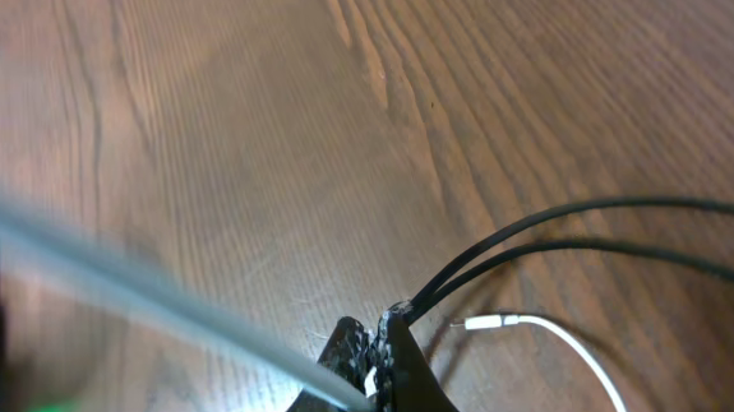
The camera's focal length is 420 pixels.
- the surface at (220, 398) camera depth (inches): 9.8
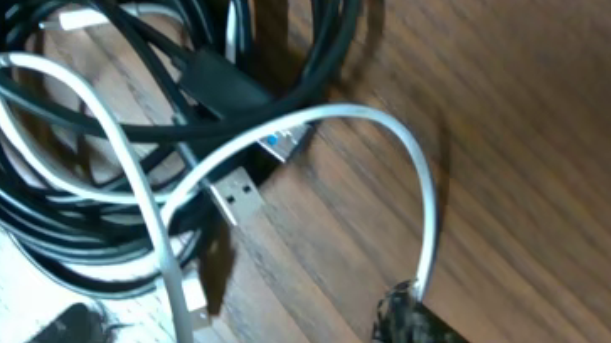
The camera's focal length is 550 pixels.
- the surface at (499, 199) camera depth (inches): 6.8
